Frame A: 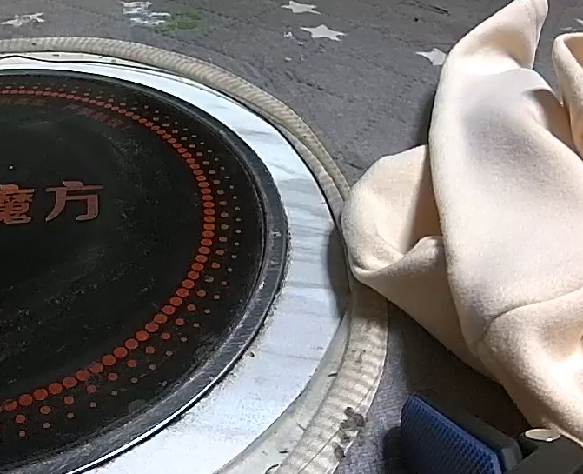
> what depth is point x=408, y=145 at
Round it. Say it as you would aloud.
Eleven inches
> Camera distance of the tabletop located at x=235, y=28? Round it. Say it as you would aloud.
Fourteen inches
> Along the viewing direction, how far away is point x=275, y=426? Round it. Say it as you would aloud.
Six inches
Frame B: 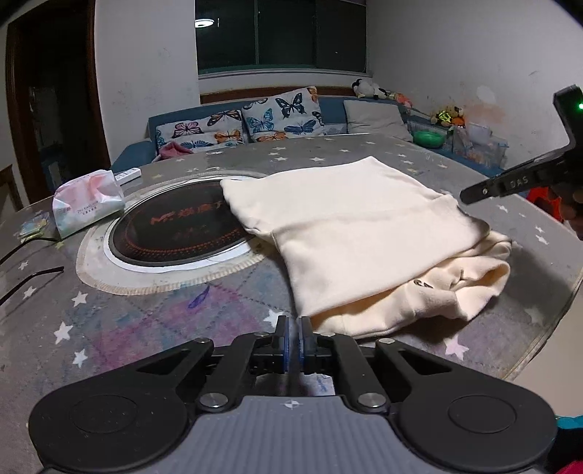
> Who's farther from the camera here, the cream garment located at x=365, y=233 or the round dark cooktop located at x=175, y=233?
The round dark cooktop
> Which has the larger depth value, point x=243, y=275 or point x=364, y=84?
Point x=364, y=84
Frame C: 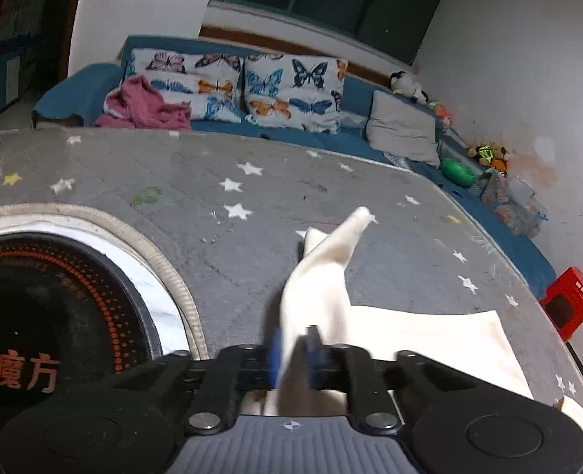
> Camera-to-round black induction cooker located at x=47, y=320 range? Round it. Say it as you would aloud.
Five inches
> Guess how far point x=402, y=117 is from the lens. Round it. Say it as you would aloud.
Seventy-five inches
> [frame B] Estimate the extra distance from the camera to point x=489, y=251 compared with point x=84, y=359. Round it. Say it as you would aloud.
Three inches
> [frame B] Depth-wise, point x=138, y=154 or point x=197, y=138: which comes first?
Point x=138, y=154
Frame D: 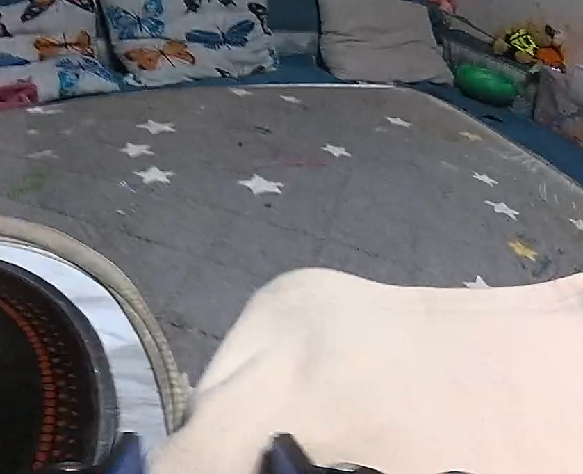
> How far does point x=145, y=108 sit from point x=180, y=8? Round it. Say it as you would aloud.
Fifty-five inches
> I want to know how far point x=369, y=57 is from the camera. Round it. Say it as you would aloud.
Seventy-nine inches
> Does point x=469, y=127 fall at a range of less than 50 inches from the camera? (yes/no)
Yes
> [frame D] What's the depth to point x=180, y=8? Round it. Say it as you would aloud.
Sixty-four inches
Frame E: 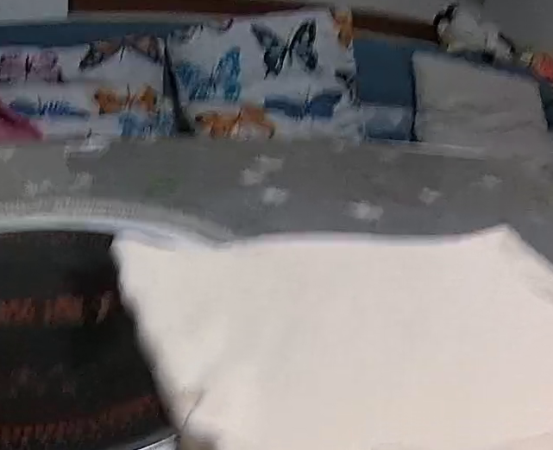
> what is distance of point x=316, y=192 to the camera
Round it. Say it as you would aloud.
Twenty-one inches
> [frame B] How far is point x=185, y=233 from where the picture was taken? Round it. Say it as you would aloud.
Twelve inches
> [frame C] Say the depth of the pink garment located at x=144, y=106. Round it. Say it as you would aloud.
Forty-one inches
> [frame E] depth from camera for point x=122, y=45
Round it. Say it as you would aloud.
Seventy-two inches
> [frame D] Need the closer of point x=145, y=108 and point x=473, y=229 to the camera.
Point x=473, y=229
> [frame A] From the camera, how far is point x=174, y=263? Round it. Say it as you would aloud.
Eight inches
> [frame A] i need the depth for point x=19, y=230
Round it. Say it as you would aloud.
Eight inches
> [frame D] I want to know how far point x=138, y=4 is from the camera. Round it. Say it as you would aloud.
Sixty-two inches
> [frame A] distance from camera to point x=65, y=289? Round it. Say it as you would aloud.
Seven inches
